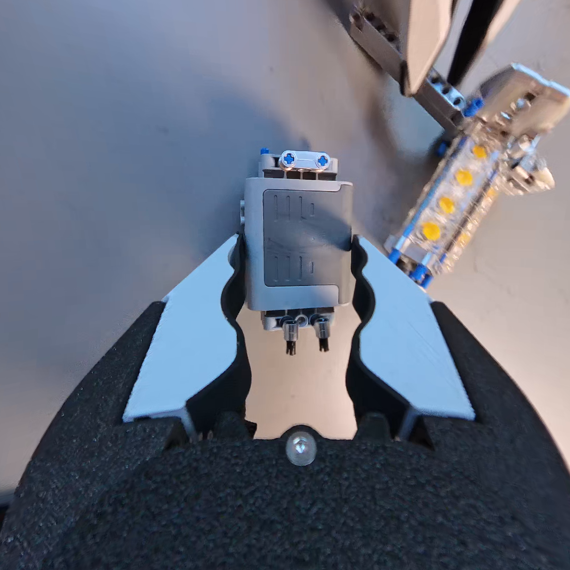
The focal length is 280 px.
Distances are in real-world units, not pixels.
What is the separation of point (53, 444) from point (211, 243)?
0.115 m

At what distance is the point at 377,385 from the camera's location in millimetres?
68

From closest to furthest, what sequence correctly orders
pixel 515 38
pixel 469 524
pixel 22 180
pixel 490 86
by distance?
1. pixel 469 524
2. pixel 490 86
3. pixel 22 180
4. pixel 515 38

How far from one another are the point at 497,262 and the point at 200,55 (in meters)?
0.233

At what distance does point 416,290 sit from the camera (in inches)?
3.77

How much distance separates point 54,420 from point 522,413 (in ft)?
0.341

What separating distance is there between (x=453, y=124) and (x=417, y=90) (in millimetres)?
30

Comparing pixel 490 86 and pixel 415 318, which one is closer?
pixel 415 318

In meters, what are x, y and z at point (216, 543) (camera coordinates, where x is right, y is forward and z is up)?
(-0.010, 0.044, -0.038)

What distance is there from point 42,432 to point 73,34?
7.98 inches

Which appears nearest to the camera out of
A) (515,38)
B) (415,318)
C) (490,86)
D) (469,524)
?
(469,524)

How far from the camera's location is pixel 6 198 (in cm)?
14.1

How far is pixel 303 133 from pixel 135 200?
0.100m

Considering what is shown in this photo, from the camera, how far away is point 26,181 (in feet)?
0.462

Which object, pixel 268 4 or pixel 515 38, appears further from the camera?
pixel 515 38

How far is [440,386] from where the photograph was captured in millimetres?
66

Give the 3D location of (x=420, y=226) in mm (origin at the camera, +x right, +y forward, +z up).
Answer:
(71, 139, 31)

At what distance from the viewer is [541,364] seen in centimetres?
22.2

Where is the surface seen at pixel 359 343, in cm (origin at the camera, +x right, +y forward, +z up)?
(2.1, 7.8, -1.6)

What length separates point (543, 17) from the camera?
16.7 centimetres

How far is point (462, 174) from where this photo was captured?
135 mm

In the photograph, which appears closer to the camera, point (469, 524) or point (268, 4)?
point (469, 524)

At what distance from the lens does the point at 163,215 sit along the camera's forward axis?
0.154 m
